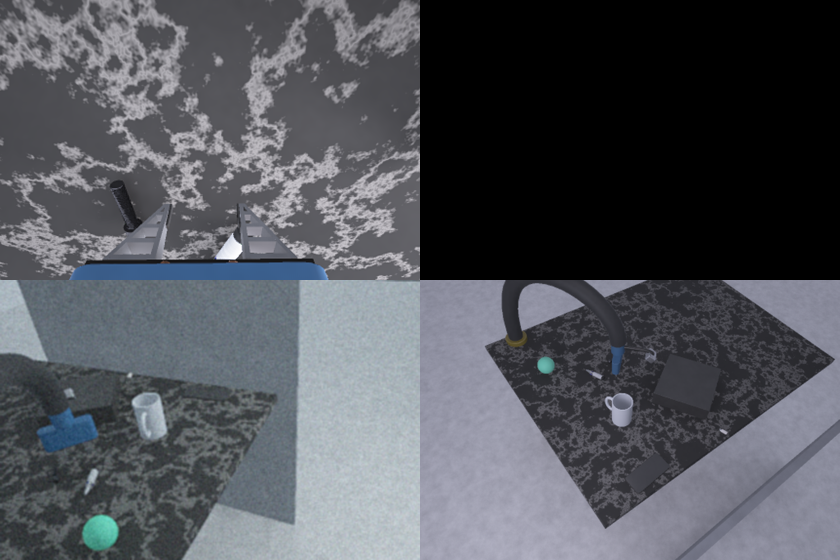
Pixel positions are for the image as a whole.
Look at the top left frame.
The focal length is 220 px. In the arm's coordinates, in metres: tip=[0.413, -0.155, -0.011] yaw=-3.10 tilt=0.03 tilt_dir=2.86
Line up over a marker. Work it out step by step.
Marker: at (231, 247)
Where the gripper would land: (204, 184)
Error right in the image ≈ 0.021 m
Error up in the image ≈ -0.066 m
Image right, in the arm's axes = (cos(yaw), sin(yaw)) = (cos(-3.10), sin(-3.10)) = (-0.999, -0.042)
Image up, in the arm's axes = (-sin(yaw), cos(yaw)) = (0.042, -0.999)
Move = error right * image right + error up * image up = 0.021 * (-0.999, -0.042) + (-0.066) * (0.042, -0.999) = (-0.024, 0.065) m
Goal = tip + move = (0.413, -0.155) + (-0.024, 0.065) = (0.389, -0.090) m
Length of the move = sqrt((-0.024)^2 + 0.065^2) = 0.069 m
Lined up already (within 0.02 m)? 0.069 >= 0.02, so no
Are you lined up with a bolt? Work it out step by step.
Bolt: at (125, 207)
Where the gripper would land: (204, 184)
Error right in the image ≈ -0.063 m
Error up in the image ≈ -0.011 m
Image right, in the arm's axes = (cos(yaw), sin(yaw)) = (cos(-3.10), sin(-3.10)) = (-0.999, -0.042)
Image up, in the arm's axes = (-sin(yaw), cos(yaw)) = (0.042, -0.999)
Move = error right * image right + error up * image up = -0.063 * (-0.999, -0.042) + (-0.011) * (0.042, -0.999) = (0.062, 0.014) m
Goal = tip + move = (0.413, -0.155) + (0.062, 0.014) = (0.475, -0.141) m
Length of the move = sqrt(0.062^2 + 0.014^2) = 0.064 m
Lined up (within 0.02 m)? 0.064 >= 0.02, so no
